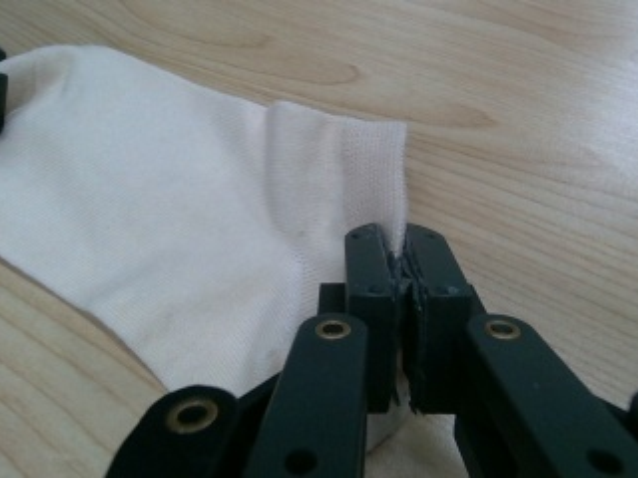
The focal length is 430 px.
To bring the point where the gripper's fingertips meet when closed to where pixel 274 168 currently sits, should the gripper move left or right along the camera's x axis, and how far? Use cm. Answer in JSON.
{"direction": "left", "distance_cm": 3.0}

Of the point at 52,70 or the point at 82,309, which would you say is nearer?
the point at 82,309

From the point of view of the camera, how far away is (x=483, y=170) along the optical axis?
12.8 cm

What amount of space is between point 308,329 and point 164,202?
0.065 metres

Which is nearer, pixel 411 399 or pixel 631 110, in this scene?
pixel 411 399

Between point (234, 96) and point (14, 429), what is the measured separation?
10.8 centimetres

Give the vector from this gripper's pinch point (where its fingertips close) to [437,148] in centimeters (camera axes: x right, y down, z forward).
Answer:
(1.9, -3.5, 2.3)

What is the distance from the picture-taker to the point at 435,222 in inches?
4.72

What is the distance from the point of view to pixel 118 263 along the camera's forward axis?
104mm

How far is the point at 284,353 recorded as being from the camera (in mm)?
89

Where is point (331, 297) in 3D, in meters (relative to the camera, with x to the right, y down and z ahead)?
(0.003, 0.011, 0.084)

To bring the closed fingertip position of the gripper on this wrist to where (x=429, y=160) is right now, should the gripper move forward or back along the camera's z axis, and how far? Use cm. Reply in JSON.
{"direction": "forward", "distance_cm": 2.1}

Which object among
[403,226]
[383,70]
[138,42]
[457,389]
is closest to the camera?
[457,389]

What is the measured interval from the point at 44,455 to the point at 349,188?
9.2 cm

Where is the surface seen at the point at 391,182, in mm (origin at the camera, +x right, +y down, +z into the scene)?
(17, -13, 100)

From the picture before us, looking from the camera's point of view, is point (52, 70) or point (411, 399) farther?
point (52, 70)

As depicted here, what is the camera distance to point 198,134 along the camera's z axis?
0.134 m

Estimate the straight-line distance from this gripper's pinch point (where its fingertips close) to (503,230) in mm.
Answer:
34

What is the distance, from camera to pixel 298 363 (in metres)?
0.063

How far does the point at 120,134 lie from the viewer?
0.137 m

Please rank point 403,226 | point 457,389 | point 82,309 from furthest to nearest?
point 82,309
point 403,226
point 457,389

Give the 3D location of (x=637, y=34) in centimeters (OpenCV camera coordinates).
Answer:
(11.9, -7.6, 15.0)

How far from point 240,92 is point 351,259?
9.8 cm

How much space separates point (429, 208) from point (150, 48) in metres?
0.131

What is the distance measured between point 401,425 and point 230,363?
3.6 cm

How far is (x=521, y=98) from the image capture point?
0.141 metres

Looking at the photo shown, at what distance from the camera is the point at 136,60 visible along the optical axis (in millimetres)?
165
